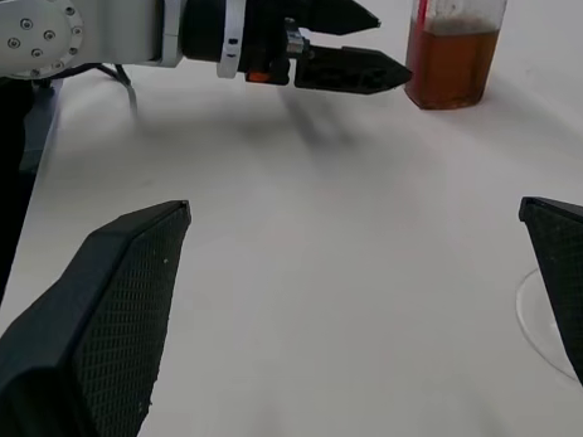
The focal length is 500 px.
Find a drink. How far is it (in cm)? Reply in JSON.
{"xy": [448, 62], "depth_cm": 36.2}
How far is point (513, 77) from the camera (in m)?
0.419
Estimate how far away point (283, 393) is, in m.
0.201
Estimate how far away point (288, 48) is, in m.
0.310
